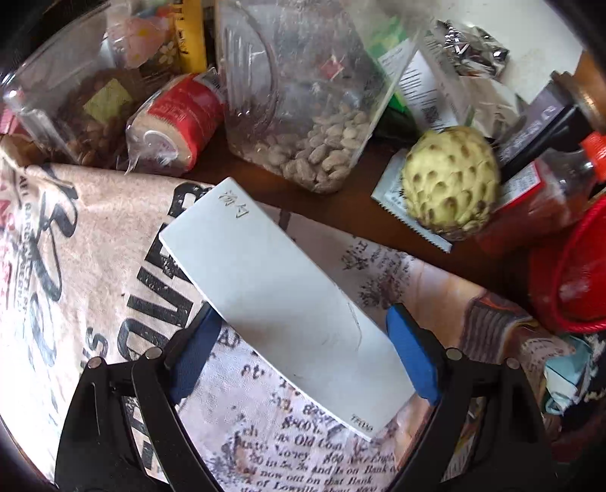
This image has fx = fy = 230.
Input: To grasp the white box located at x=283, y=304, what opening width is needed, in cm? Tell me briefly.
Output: Edge to edge, the white box located at x=283, y=304 spans 4.7 cm.
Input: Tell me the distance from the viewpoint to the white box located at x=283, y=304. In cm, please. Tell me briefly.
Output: The white box located at x=283, y=304 lies at roughly 9.9 cm from the camera.
